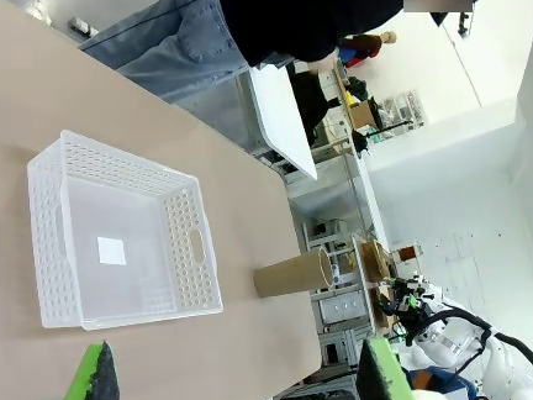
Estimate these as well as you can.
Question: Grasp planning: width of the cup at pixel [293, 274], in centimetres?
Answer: 7.3 cm.

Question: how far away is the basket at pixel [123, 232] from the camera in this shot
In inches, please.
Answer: 24.3 in.

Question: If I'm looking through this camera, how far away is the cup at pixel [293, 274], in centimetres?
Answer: 93.8 cm.

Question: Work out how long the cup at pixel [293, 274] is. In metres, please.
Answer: 0.171 m.

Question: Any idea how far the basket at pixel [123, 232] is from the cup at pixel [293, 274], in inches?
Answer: 17.4 in.

